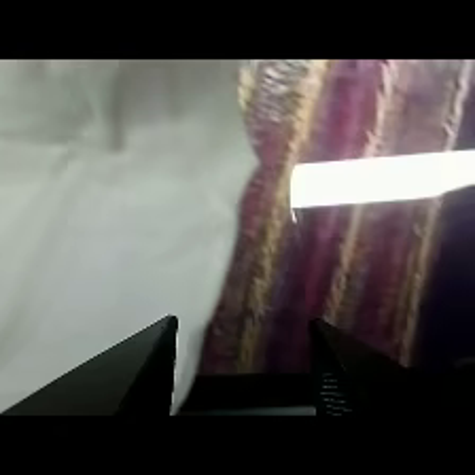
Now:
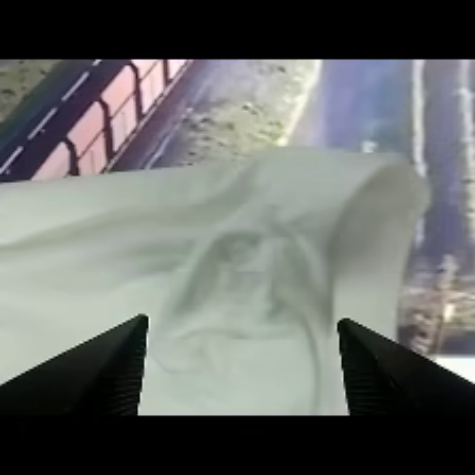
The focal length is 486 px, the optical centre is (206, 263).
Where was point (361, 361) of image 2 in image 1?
on the gripper
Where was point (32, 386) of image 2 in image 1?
on the gripper
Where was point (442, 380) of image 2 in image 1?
on the gripper
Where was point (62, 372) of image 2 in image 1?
on the gripper
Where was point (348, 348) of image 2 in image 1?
on the gripper
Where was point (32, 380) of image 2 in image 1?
on the gripper
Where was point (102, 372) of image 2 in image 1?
on the gripper
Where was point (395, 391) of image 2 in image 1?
on the gripper
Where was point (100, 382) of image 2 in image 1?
on the gripper
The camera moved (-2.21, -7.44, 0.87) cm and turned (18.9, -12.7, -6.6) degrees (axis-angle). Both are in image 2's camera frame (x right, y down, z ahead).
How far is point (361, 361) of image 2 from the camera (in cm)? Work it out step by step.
Match in image 1: it moves with the camera, so can't triangulate
Depth ~ 14.4 cm
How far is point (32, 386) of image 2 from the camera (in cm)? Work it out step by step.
Match in image 1: it moves with the camera, so can't triangulate
Depth ~ 10.7 cm
